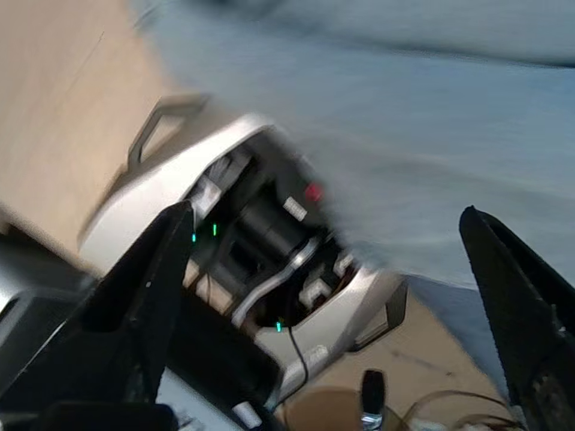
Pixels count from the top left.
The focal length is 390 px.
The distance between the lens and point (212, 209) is 78.4 centimeters.
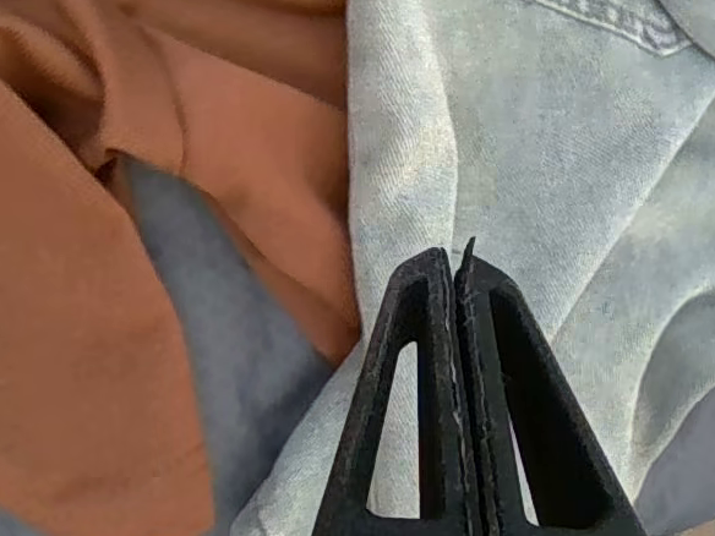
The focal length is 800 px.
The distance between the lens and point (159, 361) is 24.4 centimeters.
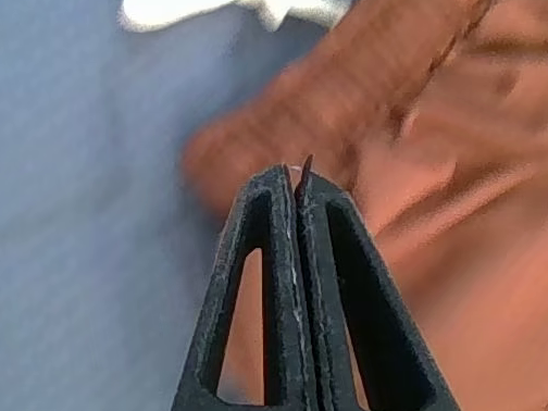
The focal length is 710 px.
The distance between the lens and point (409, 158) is 25.3 centimeters.
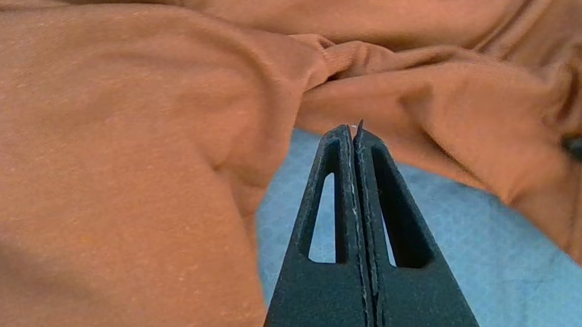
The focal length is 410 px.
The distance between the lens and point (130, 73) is 15.0 centimeters.
